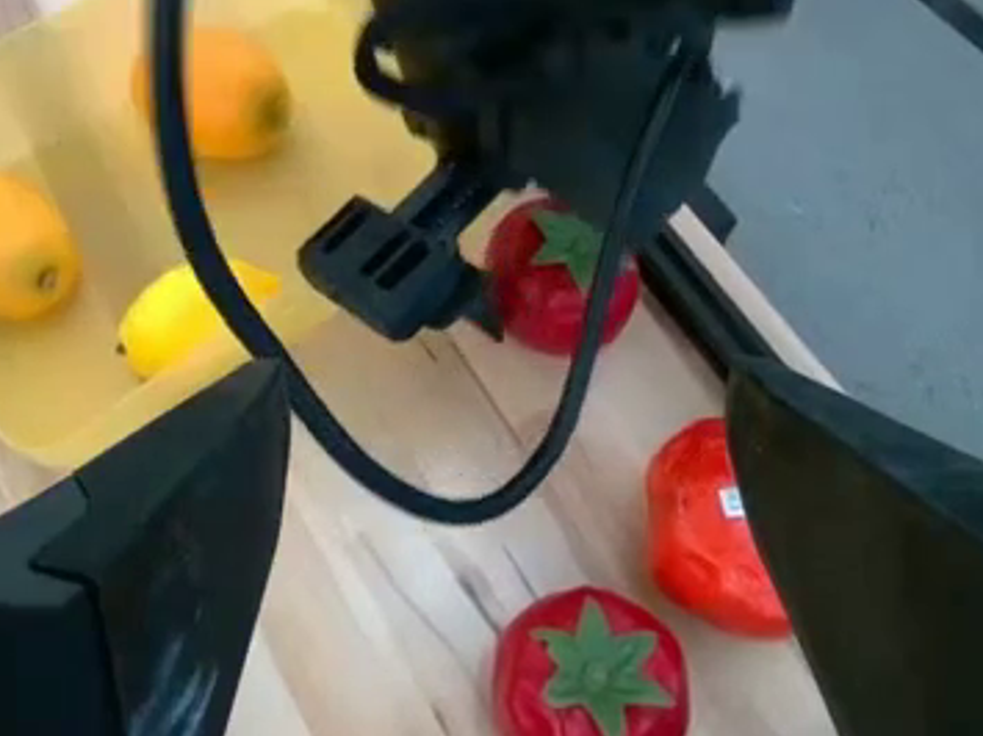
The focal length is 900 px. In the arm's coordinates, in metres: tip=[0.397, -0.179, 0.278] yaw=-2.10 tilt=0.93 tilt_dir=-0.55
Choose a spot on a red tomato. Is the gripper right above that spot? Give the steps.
Red tomato: pixel (591, 662)
Spot straight below the gripper: (431, 691)
Gap right in the picture ≈ 0.050 m
Gap up in the picture ≈ 0.002 m
Picture right, in the arm's axes = (cos(yaw), sin(yaw)) = (cos(-2.10), sin(-2.10)) = (-0.505, -0.863)
Picture up, in the arm's axes = (-sin(yaw), cos(yaw)) = (0.863, -0.505)
Move = gap right × picture right + gap up × picture up = 0.050 × (-0.505, -0.863) + 0.002 × (0.863, -0.505) = (-0.024, -0.044) m
Target = tip + move = (0.397, -0.179) + (-0.024, -0.044) = (0.373, -0.223) m
Length of the move = √((-0.024)² + (-0.044)²) = 0.050 m
Lined up (within 0.02 m)? 0.050 ≥ 0.02, so no
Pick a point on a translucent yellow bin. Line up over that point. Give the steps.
Translucent yellow bin: pixel (17, 109)
Spot straight below the gripper: (431, 691)
Gap right in the picture ≈ -0.215 m
Gap up in the picture ≈ 0.269 m
Picture right, in the arm's axes = (cos(yaw), sin(yaw)) = (cos(-2.10), sin(-2.10)) = (-0.505, -0.863)
Picture up, in the arm's axes = (-sin(yaw), cos(yaw)) = (0.863, -0.505)
Move = gap right × picture right + gap up × picture up = -0.215 × (-0.505, -0.863) + 0.269 × (0.863, -0.505) = (0.341, 0.050) m
Target = tip + move = (0.397, -0.179) + (0.341, 0.050) = (0.738, -0.129) m
Length of the move = √(0.341² + 0.050²) = 0.345 m
Lined up before the move (within 0.02 m)? 0.345 ≥ 0.02, so no
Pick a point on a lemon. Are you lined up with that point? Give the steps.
Lemon: pixel (173, 322)
Spot straight below the gripper: (431, 691)
Gap right in the picture ≈ -0.107 m
Gap up in the picture ≈ 0.129 m
Picture right, in the arm's axes = (cos(yaw), sin(yaw)) = (cos(-2.10), sin(-2.10)) = (-0.505, -0.863)
Picture up, in the arm's axes = (-sin(yaw), cos(yaw)) = (0.863, -0.505)
Move = gap right × picture right + gap up × picture up = -0.107 × (-0.505, -0.863) + 0.129 × (0.863, -0.505) = (0.165, 0.027) m
Target = tip + move = (0.397, -0.179) + (0.165, 0.027) = (0.562, -0.152) m
Length of the move = √(0.165² + 0.027²) = 0.167 m
Lined up (within 0.02 m)? 0.167 ≥ 0.02, so no
